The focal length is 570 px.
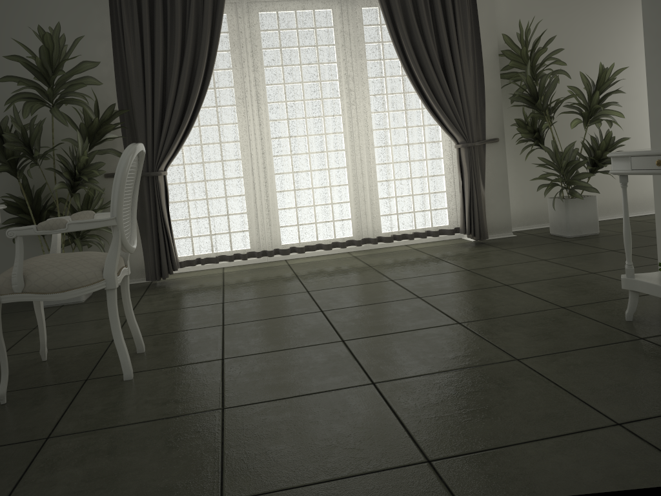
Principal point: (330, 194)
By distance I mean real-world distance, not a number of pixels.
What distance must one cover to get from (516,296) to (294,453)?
6.59 ft

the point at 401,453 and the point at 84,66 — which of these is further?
the point at 84,66

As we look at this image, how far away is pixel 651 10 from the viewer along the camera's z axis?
3.04m

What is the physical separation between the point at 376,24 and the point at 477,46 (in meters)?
0.97

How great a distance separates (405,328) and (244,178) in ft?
8.55

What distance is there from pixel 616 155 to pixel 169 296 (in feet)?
10.3

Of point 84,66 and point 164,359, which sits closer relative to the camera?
point 164,359

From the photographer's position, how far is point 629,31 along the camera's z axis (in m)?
6.11

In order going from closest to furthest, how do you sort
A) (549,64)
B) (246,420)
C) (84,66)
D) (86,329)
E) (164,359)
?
(246,420)
(164,359)
(86,329)
(84,66)
(549,64)

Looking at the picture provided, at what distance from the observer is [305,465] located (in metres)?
1.67

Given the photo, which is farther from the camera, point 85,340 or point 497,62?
point 497,62

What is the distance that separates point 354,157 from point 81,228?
3.09 m

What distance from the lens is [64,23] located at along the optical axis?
15.8ft

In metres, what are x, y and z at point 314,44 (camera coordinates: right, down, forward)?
(-0.14, -1.34, 5.11)

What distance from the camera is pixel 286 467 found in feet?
5.50

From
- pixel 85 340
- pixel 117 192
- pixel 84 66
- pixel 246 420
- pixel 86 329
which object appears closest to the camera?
pixel 246 420

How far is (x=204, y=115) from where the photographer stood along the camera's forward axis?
16.3 ft

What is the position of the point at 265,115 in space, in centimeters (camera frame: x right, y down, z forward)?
(-58, -70, 512)

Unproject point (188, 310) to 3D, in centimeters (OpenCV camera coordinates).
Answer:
(-93, 77, 375)

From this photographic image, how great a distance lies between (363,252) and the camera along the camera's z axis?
5.45 meters

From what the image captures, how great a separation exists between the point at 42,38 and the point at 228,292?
2192mm

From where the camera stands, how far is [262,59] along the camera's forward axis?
510 cm

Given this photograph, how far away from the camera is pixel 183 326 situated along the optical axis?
337 cm
